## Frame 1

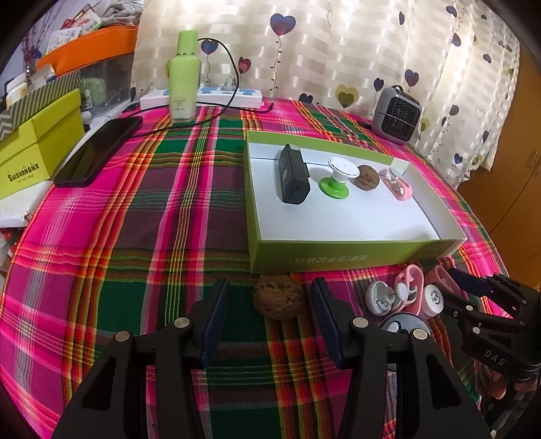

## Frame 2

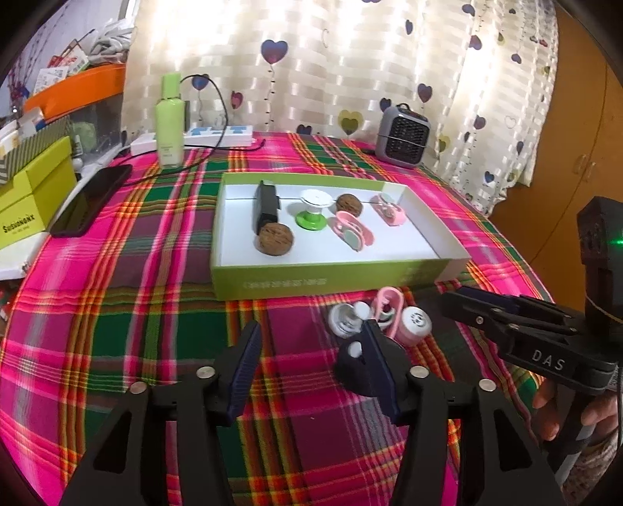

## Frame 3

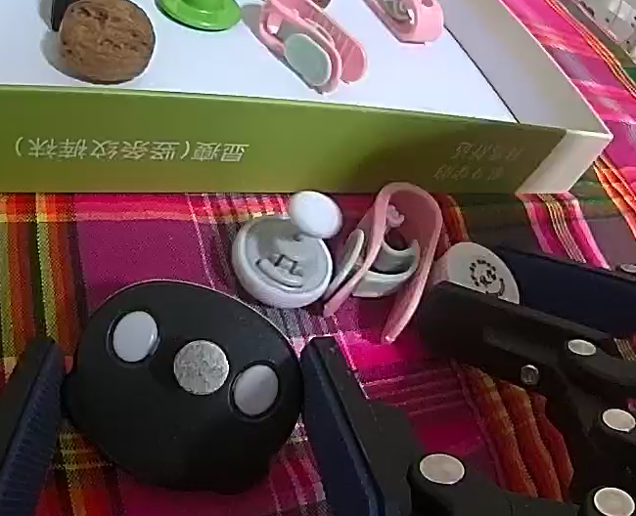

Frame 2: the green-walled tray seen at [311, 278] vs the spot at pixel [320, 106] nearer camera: the green-walled tray seen at [311, 278]
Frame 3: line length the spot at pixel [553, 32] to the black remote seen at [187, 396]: 38.8 cm
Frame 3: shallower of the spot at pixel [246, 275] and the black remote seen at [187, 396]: the black remote seen at [187, 396]
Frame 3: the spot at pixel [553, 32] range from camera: 38.9 cm
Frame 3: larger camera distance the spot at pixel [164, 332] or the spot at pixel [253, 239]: the spot at pixel [253, 239]
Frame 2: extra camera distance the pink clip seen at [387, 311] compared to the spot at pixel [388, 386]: 10.6 cm
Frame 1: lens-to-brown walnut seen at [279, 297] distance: 10.7 cm
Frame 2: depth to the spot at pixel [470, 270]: 25.2 cm
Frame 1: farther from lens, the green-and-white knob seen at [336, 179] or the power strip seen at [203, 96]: the power strip
